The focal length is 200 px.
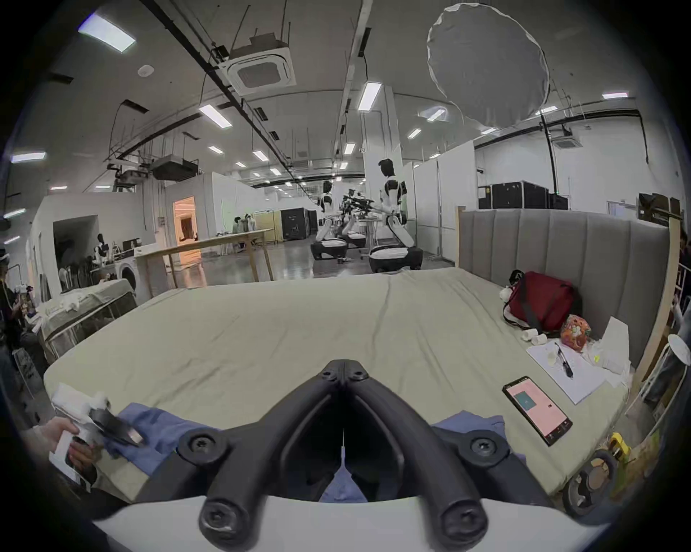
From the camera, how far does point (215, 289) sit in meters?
1.06

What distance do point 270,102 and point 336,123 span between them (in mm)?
2768

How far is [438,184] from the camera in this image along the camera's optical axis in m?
2.96

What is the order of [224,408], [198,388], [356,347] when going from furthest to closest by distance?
[356,347] > [198,388] > [224,408]

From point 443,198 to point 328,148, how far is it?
6.88m

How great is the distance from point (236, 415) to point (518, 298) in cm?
82.1

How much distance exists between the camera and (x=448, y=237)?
2.97 metres

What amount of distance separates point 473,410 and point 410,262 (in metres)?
2.37

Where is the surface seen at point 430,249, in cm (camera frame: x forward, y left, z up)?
(360.4, -160.0, 49.6)

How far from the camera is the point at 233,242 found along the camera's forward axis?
178.7 centimetres

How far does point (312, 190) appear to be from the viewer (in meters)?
7.89

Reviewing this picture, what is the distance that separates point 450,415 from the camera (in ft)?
0.85

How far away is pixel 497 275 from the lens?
775mm

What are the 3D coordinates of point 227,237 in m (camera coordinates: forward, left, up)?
(1.734, 1.130, 0.375)

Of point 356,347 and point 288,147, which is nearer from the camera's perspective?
point 356,347

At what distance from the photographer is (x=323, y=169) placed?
8041 millimetres

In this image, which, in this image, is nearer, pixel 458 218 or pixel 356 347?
pixel 356 347

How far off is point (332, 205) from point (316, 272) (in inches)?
55.91

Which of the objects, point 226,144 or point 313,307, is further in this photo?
point 226,144

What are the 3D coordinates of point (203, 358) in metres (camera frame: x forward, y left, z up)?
(0.436, 0.384, -0.221)

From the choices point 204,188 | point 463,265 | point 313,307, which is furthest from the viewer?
point 204,188

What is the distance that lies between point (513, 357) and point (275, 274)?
3421 mm

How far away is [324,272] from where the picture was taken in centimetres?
313.6
